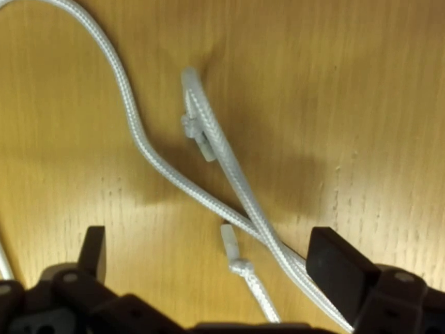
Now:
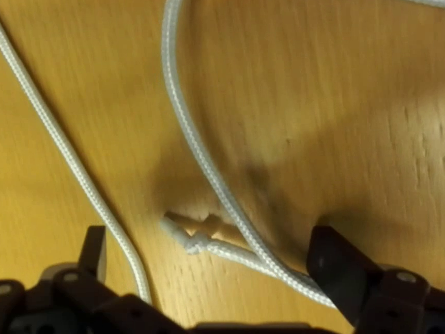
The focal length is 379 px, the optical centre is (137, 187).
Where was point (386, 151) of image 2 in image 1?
hidden
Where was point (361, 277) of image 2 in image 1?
on the gripper
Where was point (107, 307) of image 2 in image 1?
on the gripper
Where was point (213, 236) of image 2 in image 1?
out of view
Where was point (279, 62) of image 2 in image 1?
[179, 259]
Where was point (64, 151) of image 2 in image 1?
[0, 265]
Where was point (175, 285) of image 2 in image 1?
out of view
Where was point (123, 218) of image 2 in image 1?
hidden
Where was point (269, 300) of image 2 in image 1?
out of view
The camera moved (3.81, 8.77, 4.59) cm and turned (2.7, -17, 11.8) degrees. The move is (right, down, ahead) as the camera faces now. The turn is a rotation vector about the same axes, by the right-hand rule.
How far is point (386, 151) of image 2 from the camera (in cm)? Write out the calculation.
Match in image 1: hidden, so can't triangulate
Depth by eye ≈ 14.0 cm
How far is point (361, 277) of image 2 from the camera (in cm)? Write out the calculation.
Match in image 1: it moves with the camera, so can't triangulate
Depth by eye ≈ 12.6 cm
